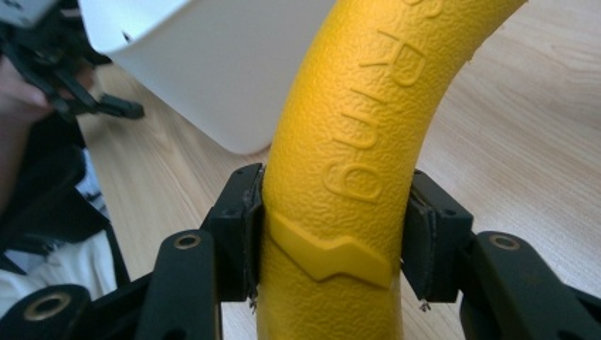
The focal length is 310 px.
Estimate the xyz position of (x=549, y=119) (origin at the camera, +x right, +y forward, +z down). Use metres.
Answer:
(0.171, 0.210, -0.034)

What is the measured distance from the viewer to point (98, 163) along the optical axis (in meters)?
0.41

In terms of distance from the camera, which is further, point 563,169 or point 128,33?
point 128,33

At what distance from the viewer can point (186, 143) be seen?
0.36 metres

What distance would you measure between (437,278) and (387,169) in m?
0.03

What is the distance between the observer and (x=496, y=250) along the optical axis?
6.1 centimetres

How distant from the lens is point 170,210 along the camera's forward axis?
319mm

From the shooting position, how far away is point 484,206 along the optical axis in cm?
20.3

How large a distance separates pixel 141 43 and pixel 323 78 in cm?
16.3

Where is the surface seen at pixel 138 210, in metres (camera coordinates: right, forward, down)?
(-0.179, 0.339, 0.045)

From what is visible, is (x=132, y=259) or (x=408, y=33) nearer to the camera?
(x=408, y=33)

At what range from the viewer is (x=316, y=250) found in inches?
2.52

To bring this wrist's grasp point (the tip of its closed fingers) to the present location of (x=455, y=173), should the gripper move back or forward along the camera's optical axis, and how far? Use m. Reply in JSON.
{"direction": "forward", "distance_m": 0.107}

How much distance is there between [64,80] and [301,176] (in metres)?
0.35

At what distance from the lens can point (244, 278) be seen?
0.234 feet

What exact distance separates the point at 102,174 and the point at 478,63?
17.25 inches

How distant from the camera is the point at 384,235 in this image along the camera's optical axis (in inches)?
2.63

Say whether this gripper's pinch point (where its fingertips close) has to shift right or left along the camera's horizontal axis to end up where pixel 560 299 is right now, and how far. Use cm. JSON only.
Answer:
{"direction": "right", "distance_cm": 3.3}

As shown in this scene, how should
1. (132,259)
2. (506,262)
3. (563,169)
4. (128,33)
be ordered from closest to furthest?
(506,262), (563,169), (128,33), (132,259)

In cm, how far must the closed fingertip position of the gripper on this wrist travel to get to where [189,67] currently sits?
14.4

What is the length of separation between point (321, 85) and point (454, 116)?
210 millimetres

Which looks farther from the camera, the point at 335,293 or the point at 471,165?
the point at 471,165

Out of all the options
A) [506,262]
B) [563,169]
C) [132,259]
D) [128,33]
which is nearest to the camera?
[506,262]

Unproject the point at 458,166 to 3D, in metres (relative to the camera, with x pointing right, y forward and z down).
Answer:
(0.114, 0.221, -0.002)

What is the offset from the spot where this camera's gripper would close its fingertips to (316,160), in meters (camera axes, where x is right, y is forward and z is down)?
(-0.005, -0.048, -0.008)

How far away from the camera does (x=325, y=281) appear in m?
0.07

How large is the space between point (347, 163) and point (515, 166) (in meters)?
0.20
